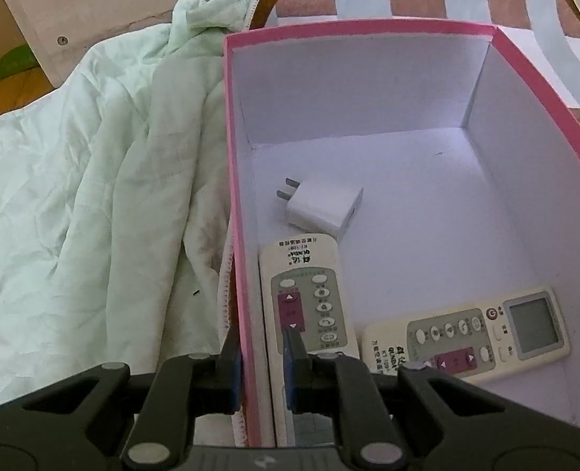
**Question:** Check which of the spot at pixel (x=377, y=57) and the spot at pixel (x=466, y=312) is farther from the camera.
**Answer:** spot at pixel (x=377, y=57)

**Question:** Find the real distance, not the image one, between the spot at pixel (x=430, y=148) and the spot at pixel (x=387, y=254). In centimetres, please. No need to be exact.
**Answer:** 11

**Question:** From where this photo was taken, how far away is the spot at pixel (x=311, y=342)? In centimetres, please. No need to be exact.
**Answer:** 22

